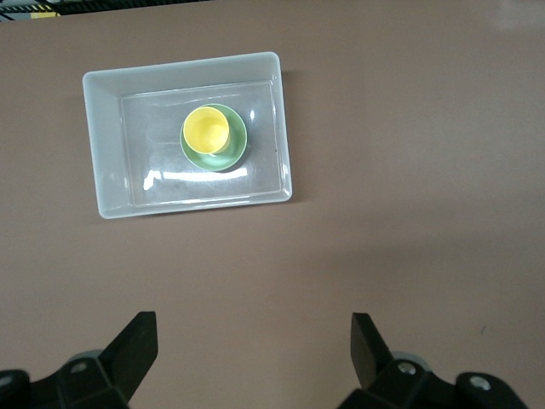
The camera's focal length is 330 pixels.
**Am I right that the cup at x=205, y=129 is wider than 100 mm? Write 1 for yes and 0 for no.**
0

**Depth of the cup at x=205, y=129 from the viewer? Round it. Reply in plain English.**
The camera is separated from the cup at x=205, y=129 by 55 cm.

